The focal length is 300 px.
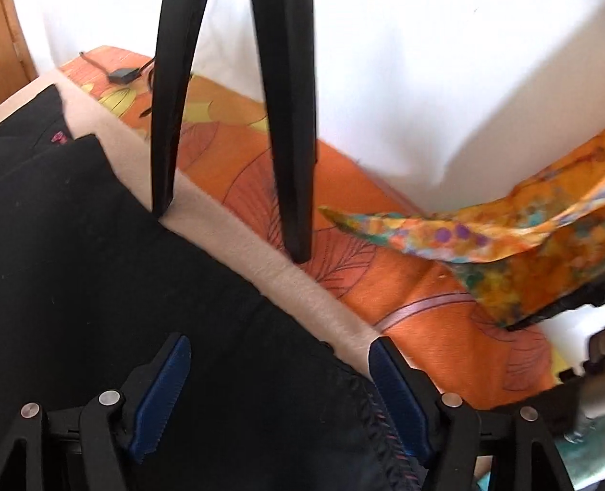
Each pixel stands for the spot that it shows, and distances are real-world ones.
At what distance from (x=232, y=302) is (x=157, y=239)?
0.187ft

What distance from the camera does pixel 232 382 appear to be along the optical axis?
4.73 inches

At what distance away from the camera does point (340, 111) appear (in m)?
0.174

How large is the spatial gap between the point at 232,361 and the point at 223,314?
0.023 metres

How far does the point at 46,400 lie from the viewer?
0.312 ft

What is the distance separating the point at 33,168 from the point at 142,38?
0.851ft

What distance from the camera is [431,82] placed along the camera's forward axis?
0.394 feet

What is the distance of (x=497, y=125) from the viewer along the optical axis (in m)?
0.109

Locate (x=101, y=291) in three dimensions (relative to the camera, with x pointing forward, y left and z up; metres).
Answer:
(0.129, 0.105, -0.023)

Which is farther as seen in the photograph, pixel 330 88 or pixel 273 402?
pixel 330 88

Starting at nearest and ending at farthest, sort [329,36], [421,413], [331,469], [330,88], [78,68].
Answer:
[421,413] < [331,469] < [329,36] < [330,88] < [78,68]

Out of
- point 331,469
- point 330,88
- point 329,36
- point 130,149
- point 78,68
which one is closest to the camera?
point 331,469

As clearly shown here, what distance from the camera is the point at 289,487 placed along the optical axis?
0.319ft

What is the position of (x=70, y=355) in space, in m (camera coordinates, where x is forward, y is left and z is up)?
(0.111, 0.119, -0.056)

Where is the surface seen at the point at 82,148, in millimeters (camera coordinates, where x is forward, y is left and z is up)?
(153, 146, 69)

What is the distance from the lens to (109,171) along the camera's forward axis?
0.162 meters

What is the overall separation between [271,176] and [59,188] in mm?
135

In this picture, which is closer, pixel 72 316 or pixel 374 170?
pixel 72 316

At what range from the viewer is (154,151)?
0.135m

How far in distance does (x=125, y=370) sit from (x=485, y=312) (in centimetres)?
19.7

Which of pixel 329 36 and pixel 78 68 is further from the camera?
pixel 78 68

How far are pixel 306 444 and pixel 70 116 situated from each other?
35.5 centimetres

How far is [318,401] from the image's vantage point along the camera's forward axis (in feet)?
0.384
